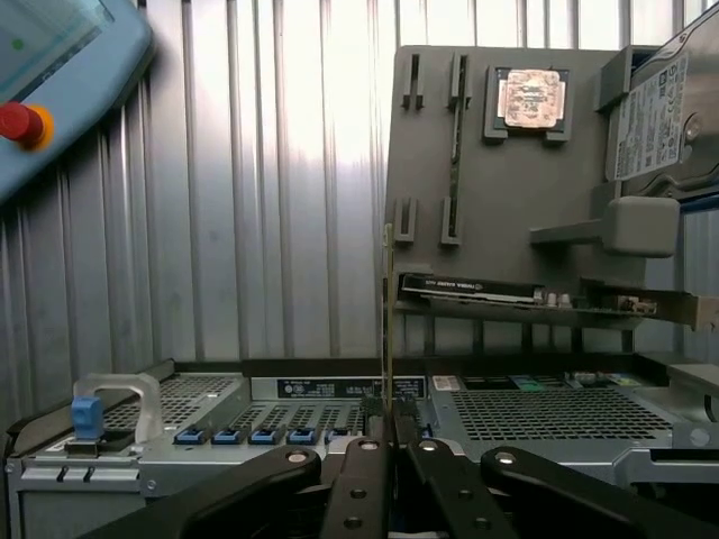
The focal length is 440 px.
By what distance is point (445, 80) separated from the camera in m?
0.35

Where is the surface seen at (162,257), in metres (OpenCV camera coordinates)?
(-0.171, -0.015, 0.385)

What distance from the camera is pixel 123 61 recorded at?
0.34 meters

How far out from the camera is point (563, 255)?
349 millimetres

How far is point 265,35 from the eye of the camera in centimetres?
37.3

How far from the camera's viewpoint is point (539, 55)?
345mm

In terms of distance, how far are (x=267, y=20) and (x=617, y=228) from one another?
12.65 inches

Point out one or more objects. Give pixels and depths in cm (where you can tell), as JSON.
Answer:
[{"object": "ram", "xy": [388, 326]}, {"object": "teach pendant", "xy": [57, 66], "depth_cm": 35.1}]

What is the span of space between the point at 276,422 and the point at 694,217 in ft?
1.19

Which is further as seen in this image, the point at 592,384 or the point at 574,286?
the point at 574,286

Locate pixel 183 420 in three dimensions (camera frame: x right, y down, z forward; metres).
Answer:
(-0.107, 0.089, 0.270)

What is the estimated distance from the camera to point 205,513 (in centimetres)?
7.9

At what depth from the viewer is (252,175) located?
0.38m

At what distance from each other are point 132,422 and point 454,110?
1.049 ft

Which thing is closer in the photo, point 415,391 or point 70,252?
point 415,391

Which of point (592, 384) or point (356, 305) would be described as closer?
point (592, 384)

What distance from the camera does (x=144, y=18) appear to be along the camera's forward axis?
0.35 meters

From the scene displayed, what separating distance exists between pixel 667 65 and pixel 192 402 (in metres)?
0.37
